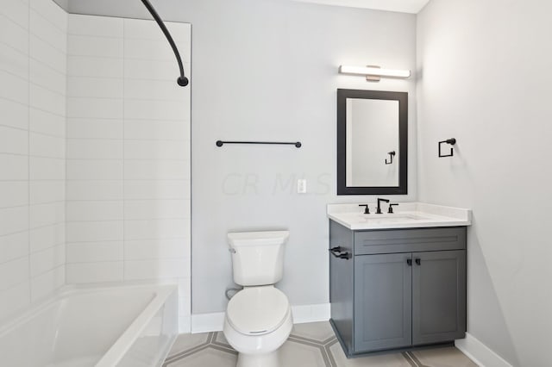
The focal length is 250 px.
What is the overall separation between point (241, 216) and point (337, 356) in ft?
3.79

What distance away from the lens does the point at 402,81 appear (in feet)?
7.04

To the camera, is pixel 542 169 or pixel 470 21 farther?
pixel 470 21

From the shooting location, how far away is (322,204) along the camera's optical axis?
6.73 ft

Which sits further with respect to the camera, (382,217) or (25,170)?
(382,217)

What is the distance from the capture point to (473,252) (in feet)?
5.39

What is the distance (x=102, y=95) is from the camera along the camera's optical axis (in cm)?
180

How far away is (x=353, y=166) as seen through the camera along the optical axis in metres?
2.07

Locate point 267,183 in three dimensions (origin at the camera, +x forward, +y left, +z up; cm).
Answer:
(199, 7, 0)

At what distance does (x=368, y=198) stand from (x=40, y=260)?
7.78ft

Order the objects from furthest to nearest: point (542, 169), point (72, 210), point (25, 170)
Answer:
point (72, 210), point (25, 170), point (542, 169)

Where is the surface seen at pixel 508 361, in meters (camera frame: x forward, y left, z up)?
(1.40, -1.31, -1.01)

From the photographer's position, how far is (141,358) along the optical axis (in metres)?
1.31

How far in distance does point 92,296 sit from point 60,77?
1515 millimetres

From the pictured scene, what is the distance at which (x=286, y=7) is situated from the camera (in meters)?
1.98

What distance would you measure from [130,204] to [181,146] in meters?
0.57

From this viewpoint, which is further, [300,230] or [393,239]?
[300,230]

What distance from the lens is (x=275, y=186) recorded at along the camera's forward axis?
1996 mm

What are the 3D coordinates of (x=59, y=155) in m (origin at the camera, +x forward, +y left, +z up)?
(1.71, 1.50, 0.19)

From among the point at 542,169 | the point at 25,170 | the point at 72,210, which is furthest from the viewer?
the point at 72,210

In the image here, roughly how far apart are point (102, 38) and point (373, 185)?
2.35m

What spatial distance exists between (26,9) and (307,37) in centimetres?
182

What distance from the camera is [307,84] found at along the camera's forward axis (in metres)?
2.01
